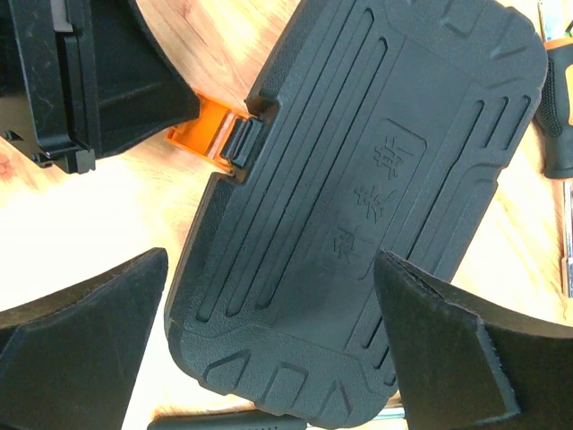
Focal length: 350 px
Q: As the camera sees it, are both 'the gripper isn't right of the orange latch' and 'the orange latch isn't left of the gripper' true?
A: No.
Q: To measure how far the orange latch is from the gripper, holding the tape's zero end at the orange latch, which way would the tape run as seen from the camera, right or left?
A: Right.
